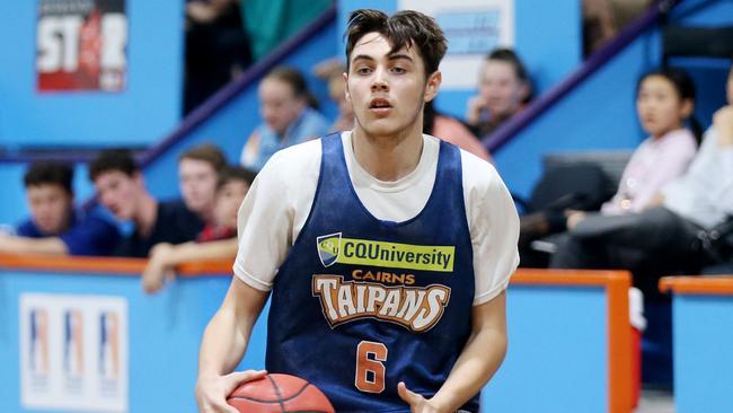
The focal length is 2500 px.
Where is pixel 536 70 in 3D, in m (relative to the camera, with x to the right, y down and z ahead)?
(0.97, -0.77, 14.23)

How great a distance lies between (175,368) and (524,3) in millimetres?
4719

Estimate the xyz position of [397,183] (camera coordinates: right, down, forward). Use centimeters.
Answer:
(8, -6, 655)

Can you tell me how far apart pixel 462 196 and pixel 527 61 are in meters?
7.84

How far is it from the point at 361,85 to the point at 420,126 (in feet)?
1.13

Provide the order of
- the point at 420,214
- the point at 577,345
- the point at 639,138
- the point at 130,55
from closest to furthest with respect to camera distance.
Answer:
the point at 420,214 < the point at 577,345 < the point at 639,138 < the point at 130,55

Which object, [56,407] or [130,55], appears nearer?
[56,407]

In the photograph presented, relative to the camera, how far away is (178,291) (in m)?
10.3

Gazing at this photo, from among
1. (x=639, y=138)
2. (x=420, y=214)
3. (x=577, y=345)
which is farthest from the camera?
(x=639, y=138)

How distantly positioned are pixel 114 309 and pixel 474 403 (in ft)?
13.2

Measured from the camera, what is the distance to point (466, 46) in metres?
14.5

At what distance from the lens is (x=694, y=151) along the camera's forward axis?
11.5m

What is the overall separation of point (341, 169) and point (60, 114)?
12.0m

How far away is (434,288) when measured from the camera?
6.55m

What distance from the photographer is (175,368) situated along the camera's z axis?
10281 mm

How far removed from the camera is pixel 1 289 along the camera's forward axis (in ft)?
36.5

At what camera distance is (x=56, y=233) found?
14.1 m

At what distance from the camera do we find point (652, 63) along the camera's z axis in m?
13.2

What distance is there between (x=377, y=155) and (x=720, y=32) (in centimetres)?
636

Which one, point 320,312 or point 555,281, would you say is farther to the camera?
point 555,281

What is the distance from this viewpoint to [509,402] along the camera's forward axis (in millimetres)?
9492

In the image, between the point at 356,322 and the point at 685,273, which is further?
the point at 685,273

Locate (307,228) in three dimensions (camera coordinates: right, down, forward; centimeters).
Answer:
(-15, 6, 652)
